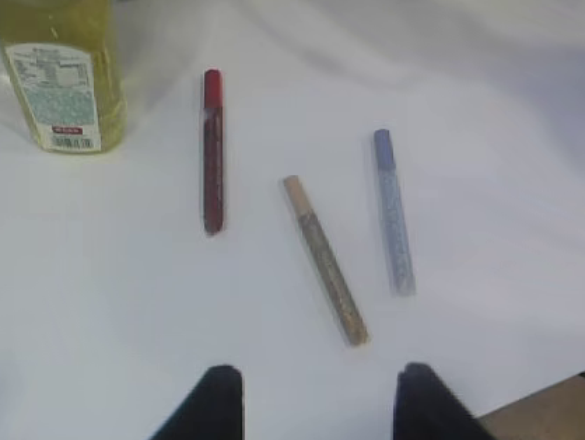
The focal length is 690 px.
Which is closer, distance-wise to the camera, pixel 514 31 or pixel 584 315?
pixel 584 315

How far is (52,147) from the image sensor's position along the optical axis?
47.5cm

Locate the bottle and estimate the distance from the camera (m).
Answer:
(56,44), 0.373 m

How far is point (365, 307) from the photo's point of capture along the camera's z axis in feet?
1.569

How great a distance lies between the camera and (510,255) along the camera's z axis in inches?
20.13

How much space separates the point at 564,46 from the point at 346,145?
0.226 meters

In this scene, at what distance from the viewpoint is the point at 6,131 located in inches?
19.17

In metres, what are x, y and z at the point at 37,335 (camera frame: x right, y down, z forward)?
(-0.160, 0.073, 0.438)

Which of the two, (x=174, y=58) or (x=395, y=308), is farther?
(x=174, y=58)

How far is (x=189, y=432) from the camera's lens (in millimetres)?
93

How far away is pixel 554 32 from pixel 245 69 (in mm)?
276

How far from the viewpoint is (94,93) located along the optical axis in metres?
0.420

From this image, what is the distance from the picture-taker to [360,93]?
54.6 centimetres

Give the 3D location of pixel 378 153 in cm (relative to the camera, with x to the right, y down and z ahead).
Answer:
(6.6, -5.1, 52.2)

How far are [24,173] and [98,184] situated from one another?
4.9 cm

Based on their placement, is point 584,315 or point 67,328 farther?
point 584,315

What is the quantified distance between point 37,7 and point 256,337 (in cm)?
23.7

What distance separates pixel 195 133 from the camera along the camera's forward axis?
0.509 meters
